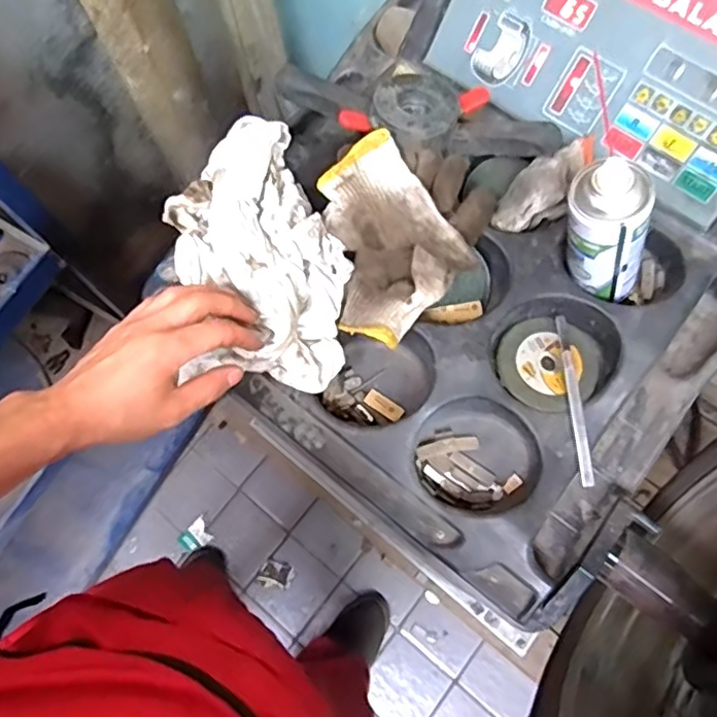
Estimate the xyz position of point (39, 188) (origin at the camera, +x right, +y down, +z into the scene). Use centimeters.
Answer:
(-61.6, -33.0, 119.3)

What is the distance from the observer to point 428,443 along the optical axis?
0.628 m

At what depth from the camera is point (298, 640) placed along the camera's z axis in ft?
4.517

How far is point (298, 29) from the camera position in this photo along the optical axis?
48.05 inches

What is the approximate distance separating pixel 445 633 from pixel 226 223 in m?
1.113

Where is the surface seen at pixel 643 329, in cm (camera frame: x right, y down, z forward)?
(26.3, -2.8, 58.2)

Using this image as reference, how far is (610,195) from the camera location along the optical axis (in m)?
0.494

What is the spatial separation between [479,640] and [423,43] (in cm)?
117.3

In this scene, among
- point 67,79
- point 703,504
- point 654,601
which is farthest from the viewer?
point 67,79

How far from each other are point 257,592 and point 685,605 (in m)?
0.949

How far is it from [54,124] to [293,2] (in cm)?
50.6

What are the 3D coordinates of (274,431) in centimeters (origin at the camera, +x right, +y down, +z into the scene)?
(-18.8, 16.1, 140.5)

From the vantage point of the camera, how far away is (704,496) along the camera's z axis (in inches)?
34.01

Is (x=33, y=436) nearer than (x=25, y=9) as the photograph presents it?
Yes

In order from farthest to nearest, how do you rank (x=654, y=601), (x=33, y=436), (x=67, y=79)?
1. (x=67, y=79)
2. (x=654, y=601)
3. (x=33, y=436)

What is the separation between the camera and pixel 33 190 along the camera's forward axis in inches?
46.57

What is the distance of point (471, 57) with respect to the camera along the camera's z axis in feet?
2.146

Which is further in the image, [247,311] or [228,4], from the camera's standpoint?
[228,4]

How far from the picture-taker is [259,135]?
58.0 centimetres

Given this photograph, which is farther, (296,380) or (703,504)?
(703,504)

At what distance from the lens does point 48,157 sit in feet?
3.827

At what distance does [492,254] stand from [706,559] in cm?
57.1

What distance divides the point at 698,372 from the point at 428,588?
2.829 ft
